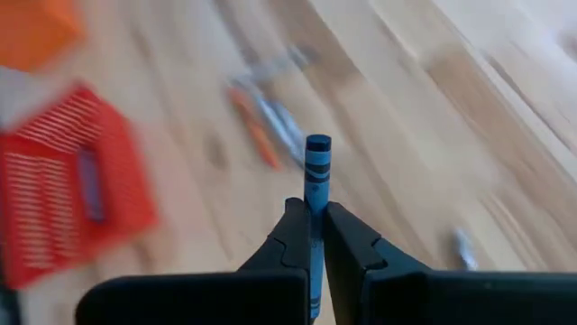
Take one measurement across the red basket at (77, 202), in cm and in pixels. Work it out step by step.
Real span ≈ 14.5 cm
Edges: (32, 119), (90, 256)
Span in pixels = √((90 − 32)² + (256 − 119)²) = 149 px
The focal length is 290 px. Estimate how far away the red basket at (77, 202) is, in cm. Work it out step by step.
Distance = focal length × real span ÷ span in pixels = 290 × 14.5 ÷ 149 = 28.2 cm
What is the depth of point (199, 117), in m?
0.291
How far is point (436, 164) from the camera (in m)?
0.228
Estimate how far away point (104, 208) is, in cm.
29.2
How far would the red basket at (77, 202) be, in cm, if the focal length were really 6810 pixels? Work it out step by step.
Distance = focal length × real span ÷ span in pixels = 6810 × 14.5 ÷ 149 = 662.7 cm
